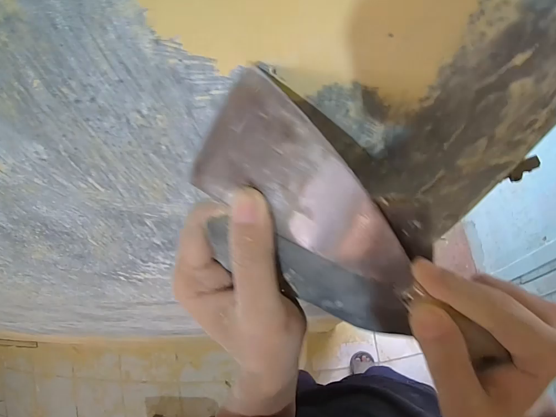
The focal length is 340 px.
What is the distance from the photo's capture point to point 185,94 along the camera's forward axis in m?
0.142

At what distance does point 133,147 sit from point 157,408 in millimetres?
1556

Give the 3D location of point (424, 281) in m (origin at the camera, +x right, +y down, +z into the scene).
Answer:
(0.066, 0.034, 0.143)

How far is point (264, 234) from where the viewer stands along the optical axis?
16.2 cm

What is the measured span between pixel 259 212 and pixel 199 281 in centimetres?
5.6

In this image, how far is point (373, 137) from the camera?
18.2 centimetres

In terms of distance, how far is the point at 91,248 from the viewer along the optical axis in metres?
0.290

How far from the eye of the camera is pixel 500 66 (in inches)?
5.05

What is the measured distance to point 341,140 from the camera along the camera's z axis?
0.183 metres

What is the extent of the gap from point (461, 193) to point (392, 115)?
0.456ft

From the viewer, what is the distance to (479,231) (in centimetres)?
166.9

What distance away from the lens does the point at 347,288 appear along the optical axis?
0.584 ft

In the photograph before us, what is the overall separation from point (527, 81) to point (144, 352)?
1.632m

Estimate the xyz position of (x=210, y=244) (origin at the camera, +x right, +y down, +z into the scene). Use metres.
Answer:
(-0.036, 0.019, 0.181)

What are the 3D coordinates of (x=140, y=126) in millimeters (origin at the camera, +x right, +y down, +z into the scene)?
(-69, -40, 155)

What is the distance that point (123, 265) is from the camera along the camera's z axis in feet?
1.123
